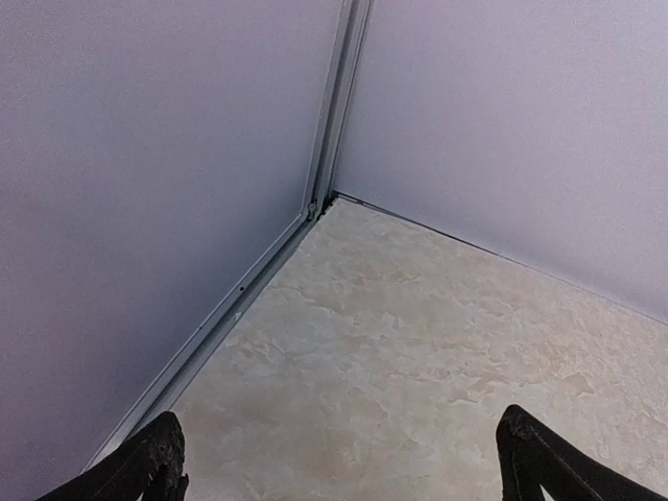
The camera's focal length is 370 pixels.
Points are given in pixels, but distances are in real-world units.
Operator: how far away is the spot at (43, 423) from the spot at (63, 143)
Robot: 16 cm
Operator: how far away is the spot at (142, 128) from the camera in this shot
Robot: 18 cm
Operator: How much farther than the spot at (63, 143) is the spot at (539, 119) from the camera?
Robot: 26 cm
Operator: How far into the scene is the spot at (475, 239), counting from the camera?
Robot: 50 cm
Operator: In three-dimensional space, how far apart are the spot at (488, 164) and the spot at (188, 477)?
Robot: 46 cm
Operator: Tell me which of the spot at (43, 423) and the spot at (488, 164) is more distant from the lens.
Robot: the spot at (488, 164)
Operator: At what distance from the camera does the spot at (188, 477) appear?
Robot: 18 cm
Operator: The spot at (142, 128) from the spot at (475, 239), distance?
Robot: 45 cm
